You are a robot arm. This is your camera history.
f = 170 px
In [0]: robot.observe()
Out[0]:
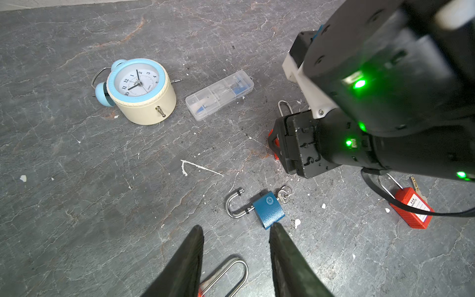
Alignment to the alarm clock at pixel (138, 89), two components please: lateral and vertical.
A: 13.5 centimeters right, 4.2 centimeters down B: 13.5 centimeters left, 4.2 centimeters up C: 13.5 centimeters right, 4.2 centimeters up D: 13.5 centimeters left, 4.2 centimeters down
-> B
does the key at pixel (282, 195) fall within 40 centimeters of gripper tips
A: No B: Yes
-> B
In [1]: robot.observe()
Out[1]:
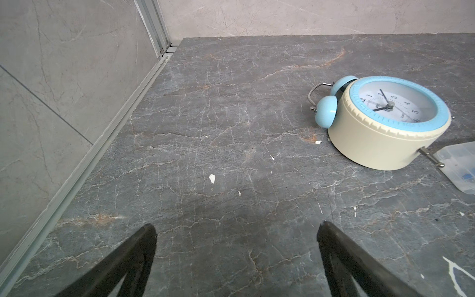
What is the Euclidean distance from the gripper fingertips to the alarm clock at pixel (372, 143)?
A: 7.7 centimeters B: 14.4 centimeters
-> B
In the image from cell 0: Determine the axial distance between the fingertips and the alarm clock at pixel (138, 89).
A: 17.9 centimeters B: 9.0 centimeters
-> A
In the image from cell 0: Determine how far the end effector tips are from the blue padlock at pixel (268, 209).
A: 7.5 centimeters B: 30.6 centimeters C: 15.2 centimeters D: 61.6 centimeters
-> C
